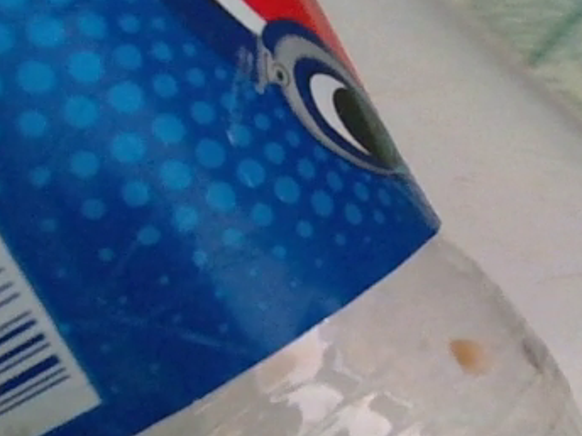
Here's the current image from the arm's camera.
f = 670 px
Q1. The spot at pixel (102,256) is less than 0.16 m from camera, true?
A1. yep

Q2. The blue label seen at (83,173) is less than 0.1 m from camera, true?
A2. yep

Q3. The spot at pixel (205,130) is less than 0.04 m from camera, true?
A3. nope

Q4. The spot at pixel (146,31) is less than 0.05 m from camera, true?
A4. nope

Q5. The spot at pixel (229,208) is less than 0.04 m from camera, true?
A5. nope

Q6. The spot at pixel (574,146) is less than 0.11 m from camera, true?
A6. nope

